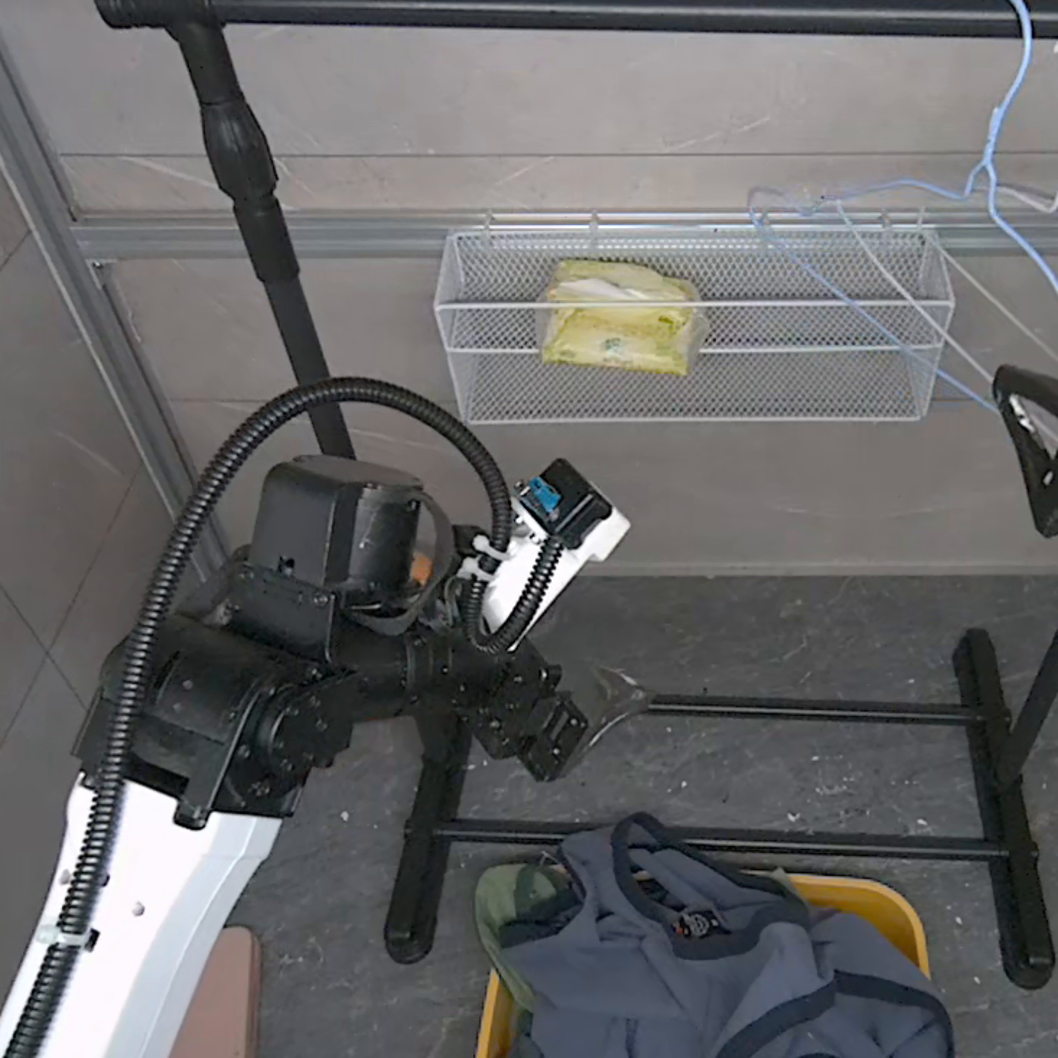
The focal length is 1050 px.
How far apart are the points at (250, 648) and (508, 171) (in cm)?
64.8
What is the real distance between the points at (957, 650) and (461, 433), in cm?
80.3
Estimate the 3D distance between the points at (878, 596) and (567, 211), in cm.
54.3
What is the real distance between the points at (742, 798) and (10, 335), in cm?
76.4
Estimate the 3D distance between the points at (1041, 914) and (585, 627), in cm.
56.7
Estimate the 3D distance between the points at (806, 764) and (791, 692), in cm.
9.4
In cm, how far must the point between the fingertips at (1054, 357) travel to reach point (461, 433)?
27.9
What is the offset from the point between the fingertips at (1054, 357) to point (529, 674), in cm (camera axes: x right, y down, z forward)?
-25.2, 15.0, 2.9
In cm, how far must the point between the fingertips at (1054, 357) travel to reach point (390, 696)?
35.0
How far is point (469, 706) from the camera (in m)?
0.54
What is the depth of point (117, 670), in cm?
40.2
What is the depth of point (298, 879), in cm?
99.1
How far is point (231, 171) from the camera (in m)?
0.58
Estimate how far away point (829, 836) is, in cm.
102.5
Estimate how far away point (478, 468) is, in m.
0.48
